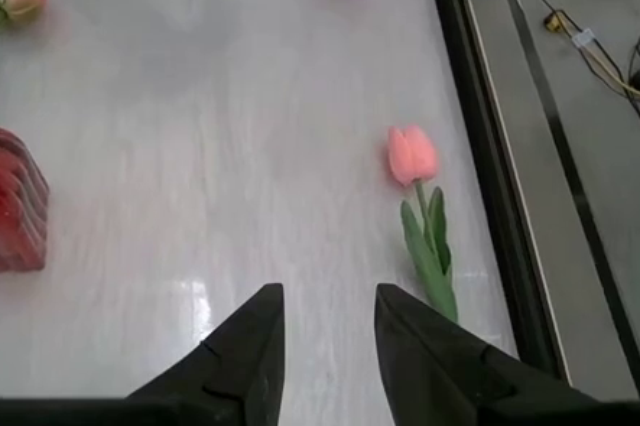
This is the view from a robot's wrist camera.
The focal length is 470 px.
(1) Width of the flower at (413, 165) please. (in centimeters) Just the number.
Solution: 3.6
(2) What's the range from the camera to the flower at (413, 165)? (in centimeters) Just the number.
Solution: 33.2
